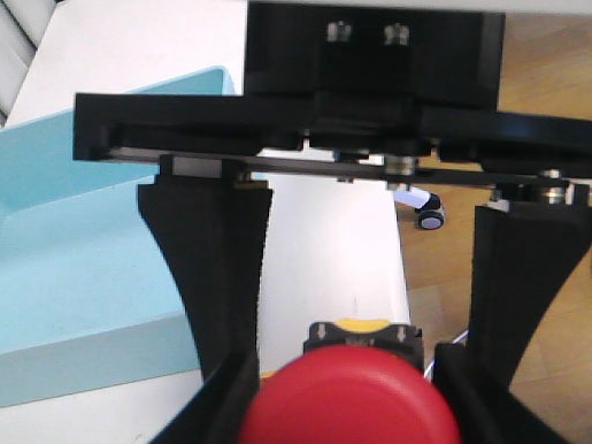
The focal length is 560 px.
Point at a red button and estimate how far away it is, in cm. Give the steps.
Location: (348, 428)
Opposite edges: (243, 425), (456, 425)
Size in pixels = 456 - 243 = 213 px
Actual size ≈ 3.1 cm
Distance = focal length × actual size / size in pixels = 560 × 3.1 / 213 = 8.2 cm
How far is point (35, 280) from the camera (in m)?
0.53
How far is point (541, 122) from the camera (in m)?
0.14
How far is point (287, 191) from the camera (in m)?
0.51
